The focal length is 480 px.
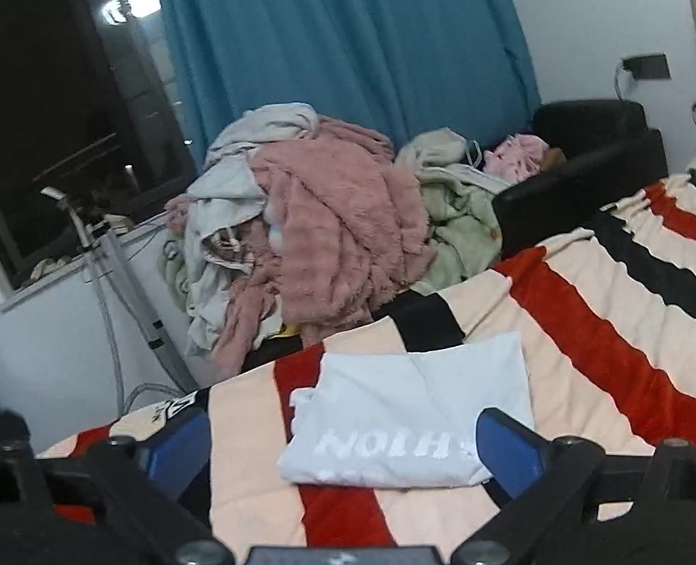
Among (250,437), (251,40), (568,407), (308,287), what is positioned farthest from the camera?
(251,40)

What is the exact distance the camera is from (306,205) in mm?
1266

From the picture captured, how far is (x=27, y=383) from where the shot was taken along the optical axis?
172.0cm

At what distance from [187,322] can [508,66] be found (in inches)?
67.72

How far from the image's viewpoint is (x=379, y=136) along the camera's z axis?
1.70 m

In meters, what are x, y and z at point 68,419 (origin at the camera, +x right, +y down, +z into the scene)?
(-1.225, 0.590, 1.801)

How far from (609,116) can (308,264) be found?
1.20 metres

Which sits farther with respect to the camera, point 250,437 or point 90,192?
point 90,192

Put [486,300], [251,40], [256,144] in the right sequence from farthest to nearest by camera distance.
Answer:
[251,40], [256,144], [486,300]

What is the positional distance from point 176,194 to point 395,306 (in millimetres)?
1048

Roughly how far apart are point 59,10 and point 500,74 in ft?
6.27

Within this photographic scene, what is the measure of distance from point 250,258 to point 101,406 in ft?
3.55

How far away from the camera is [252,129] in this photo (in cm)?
144.4

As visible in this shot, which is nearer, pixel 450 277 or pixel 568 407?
pixel 568 407

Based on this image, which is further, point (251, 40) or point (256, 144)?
point (251, 40)

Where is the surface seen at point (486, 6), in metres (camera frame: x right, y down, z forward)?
(0.599, -1.206, 1.797)

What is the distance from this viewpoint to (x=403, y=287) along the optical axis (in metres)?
1.37

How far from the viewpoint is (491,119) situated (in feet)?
6.40

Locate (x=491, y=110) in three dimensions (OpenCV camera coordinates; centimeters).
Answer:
(62.3, -74.9, 194.2)

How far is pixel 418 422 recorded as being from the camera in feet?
1.77

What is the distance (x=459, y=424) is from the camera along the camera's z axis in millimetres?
517

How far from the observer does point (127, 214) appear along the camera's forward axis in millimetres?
1786

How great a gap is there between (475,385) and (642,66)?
4.740 ft
